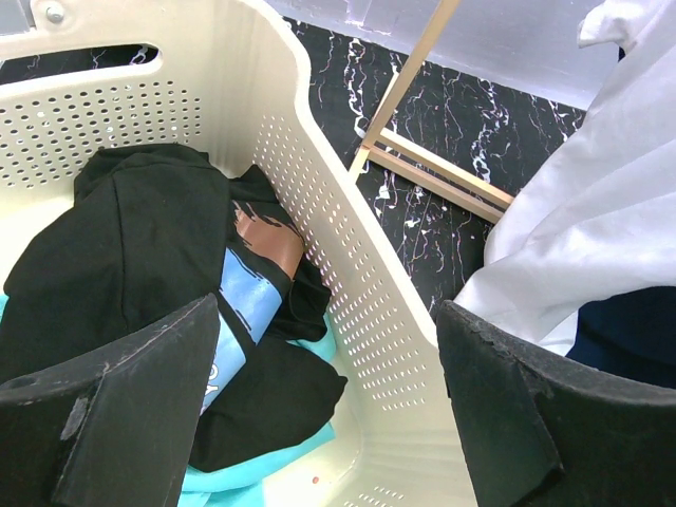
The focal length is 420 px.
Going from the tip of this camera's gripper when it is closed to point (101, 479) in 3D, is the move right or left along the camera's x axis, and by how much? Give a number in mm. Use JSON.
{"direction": "left", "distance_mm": 40}

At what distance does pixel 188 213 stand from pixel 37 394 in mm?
243

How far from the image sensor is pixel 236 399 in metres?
0.30

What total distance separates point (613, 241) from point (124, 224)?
34.5 centimetres

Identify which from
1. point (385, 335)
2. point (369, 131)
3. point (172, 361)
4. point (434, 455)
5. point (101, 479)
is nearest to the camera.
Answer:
point (101, 479)

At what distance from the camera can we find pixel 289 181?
1.112 ft

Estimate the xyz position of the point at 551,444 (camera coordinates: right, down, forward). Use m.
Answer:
(0.038, 0.033, 0.071)

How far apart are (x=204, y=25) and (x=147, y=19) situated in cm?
3.7

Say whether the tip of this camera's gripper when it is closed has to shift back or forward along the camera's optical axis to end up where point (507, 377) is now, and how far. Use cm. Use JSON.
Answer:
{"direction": "back", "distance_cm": 6.0}

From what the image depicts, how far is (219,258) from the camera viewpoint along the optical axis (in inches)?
11.30

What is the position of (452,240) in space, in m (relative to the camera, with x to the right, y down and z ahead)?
(0.145, -0.019, 0.492)

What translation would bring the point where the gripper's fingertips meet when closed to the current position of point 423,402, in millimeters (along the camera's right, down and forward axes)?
(63, 78, 124)

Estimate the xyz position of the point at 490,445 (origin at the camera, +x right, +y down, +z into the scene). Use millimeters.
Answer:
(38, 45, 98)

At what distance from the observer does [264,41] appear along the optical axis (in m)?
0.28

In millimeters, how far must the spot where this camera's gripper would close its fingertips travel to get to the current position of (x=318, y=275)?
203

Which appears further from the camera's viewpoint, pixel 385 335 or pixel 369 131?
pixel 369 131

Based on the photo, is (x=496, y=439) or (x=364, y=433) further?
(x=364, y=433)

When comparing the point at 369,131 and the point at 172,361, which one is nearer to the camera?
the point at 172,361

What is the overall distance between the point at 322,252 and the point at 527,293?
0.608 ft

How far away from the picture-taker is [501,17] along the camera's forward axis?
1.875 feet

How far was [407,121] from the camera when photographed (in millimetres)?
550

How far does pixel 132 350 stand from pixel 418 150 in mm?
428

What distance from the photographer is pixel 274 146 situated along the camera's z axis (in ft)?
1.11

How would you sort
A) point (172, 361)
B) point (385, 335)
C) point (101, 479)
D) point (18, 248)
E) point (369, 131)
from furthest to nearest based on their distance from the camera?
point (369, 131), point (18, 248), point (385, 335), point (172, 361), point (101, 479)

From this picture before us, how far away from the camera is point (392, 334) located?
284 millimetres

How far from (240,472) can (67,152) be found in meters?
0.28

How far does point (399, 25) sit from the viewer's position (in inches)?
23.30
